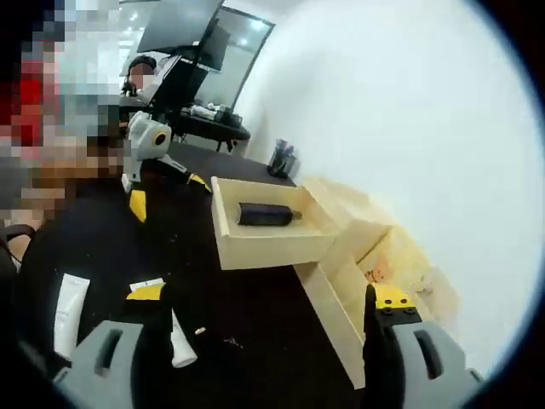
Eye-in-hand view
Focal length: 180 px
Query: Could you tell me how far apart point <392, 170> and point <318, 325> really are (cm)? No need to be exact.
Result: 37
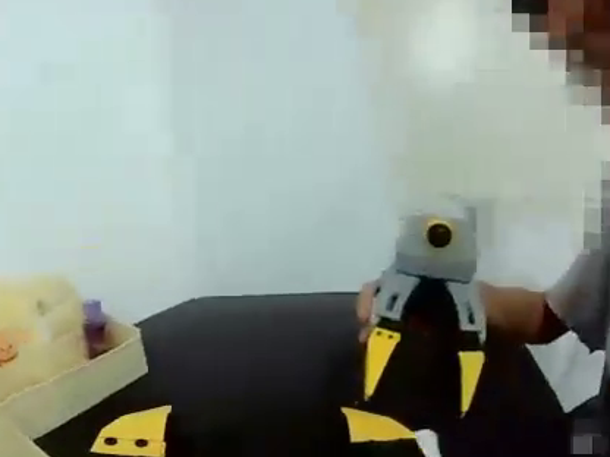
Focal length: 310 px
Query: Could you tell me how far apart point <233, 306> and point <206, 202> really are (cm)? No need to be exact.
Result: 26
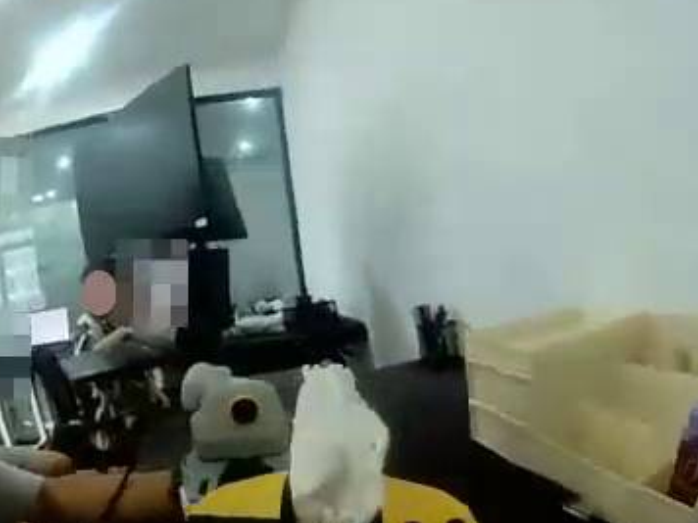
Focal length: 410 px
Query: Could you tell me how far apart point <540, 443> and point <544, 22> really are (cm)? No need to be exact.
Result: 58
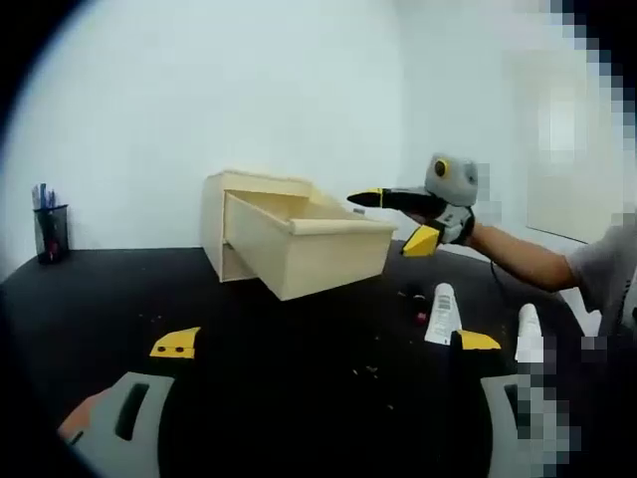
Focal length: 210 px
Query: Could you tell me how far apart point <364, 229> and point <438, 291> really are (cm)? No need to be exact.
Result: 16
